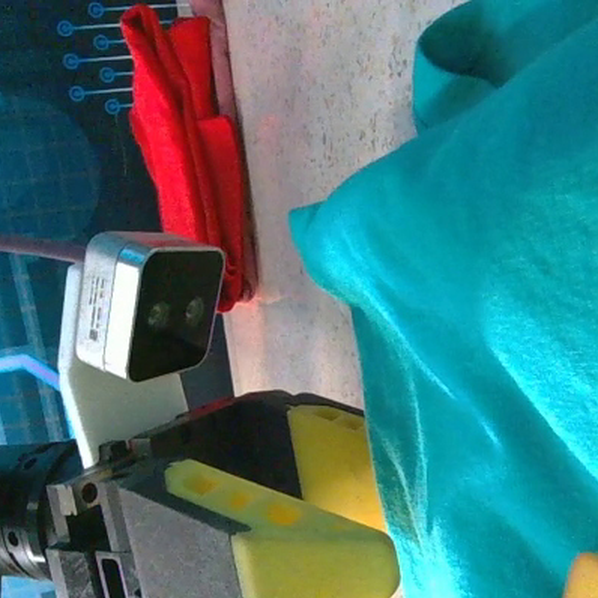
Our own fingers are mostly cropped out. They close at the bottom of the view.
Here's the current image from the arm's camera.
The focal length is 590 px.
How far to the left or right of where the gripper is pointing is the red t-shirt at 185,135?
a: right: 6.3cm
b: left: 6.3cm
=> b
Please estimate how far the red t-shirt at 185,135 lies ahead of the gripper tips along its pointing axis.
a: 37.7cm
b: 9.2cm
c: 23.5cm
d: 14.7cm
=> a
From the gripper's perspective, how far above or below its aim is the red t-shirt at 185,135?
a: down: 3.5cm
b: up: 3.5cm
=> b
